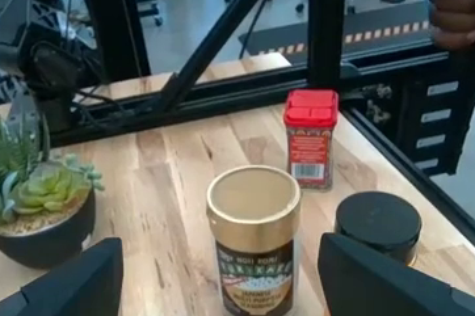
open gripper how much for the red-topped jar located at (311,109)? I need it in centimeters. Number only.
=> 3.9
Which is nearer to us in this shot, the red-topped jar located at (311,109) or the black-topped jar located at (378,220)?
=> black-topped jar
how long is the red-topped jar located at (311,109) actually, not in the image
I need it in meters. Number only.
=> 0.098
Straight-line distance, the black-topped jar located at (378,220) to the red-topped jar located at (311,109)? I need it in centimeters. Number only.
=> 19.3
